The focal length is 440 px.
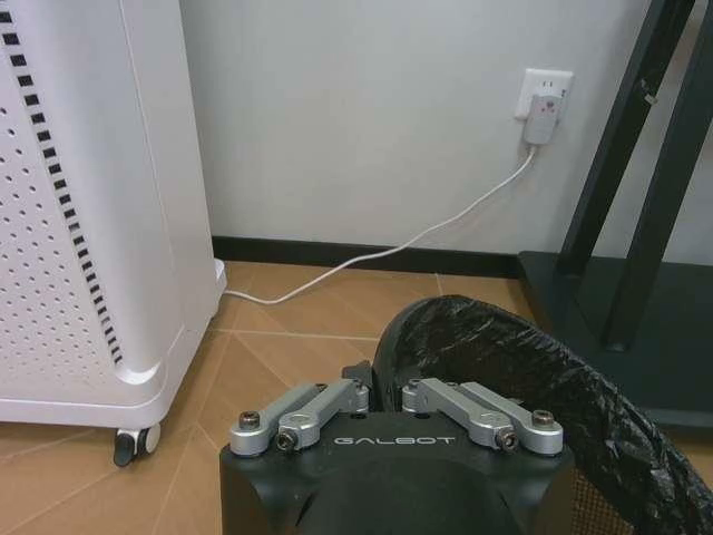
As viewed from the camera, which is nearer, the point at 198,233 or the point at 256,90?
the point at 198,233

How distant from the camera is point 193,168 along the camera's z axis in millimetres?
615

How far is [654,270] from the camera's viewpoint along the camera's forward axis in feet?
2.048

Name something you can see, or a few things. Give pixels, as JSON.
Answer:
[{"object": "black bag liner", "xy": [535, 373]}]

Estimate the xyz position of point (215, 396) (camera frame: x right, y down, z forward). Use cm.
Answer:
(-22.2, 18.8, 67.4)

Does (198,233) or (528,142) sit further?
(528,142)

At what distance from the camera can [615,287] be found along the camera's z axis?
0.830 meters

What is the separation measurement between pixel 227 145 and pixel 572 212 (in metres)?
0.712

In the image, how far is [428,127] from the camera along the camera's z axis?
32.51 inches

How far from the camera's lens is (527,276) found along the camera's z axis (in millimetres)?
851

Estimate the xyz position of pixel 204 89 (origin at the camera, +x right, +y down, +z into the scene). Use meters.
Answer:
(-0.285, -0.338, 0.799)

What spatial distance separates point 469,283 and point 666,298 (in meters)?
0.367

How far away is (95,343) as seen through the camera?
1.538ft

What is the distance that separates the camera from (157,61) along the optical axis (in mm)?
483

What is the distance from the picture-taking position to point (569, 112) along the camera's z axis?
31.60 inches

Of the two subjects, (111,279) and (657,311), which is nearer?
(111,279)

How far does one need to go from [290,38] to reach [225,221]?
1.283 feet

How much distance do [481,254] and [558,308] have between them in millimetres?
241
